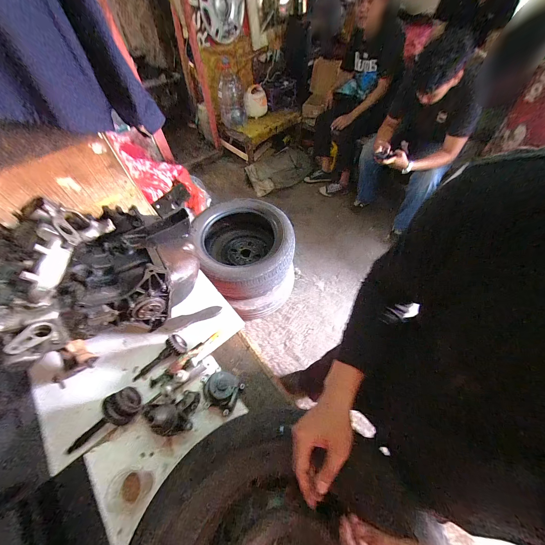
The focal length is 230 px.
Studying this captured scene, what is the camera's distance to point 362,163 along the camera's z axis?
1.961 meters

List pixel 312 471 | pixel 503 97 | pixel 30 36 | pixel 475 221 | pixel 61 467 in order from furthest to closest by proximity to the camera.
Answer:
1. pixel 503 97
2. pixel 61 467
3. pixel 30 36
4. pixel 475 221
5. pixel 312 471

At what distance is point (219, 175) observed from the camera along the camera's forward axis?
7.279 feet

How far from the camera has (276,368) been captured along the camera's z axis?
1.271 m

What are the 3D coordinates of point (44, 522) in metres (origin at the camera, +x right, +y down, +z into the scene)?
(-0.484, 0.530, 0.492)

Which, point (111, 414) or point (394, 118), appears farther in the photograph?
point (394, 118)

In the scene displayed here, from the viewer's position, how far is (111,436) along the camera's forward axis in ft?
1.935

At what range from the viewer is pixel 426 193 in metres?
1.419

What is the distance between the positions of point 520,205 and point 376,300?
0.248 metres

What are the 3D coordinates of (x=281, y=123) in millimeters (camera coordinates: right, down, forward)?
(76, -1319, 2052)

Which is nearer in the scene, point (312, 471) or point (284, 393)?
point (312, 471)

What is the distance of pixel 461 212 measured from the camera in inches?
14.66

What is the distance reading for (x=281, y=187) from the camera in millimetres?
2063

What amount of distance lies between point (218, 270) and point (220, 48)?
1.673m

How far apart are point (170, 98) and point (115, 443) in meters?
2.778

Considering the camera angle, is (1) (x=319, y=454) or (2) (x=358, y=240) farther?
(2) (x=358, y=240)

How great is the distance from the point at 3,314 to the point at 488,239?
88.5cm

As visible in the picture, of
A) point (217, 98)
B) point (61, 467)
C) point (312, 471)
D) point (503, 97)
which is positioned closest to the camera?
point (312, 471)

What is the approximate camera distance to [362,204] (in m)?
1.984

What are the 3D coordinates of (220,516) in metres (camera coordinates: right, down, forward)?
(-0.090, 0.427, 0.405)

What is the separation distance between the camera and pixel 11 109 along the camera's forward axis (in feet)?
1.688

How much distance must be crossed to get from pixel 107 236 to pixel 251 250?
2.633ft

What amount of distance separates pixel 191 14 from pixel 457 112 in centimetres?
175.5
